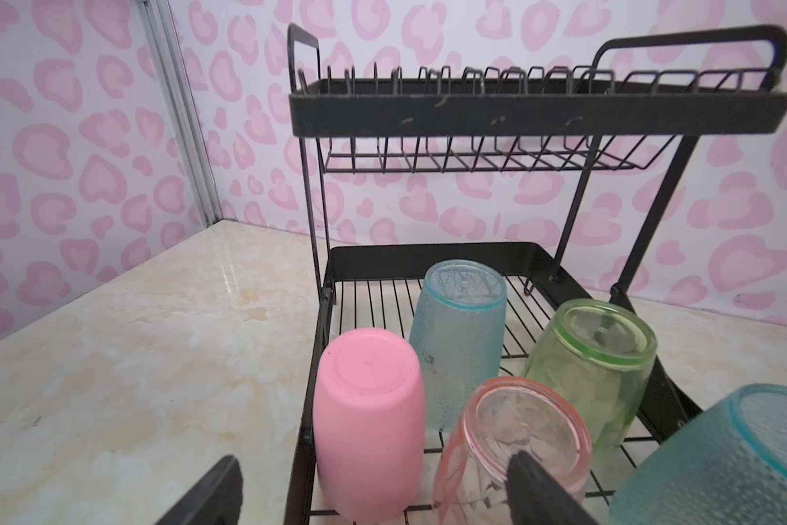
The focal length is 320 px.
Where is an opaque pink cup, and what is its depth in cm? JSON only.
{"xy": [369, 398], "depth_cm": 16.7}
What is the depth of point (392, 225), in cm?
58.3
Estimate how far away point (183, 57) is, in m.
0.58
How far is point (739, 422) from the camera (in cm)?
14.4
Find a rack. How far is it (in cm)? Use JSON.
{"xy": [561, 118], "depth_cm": 16.3}
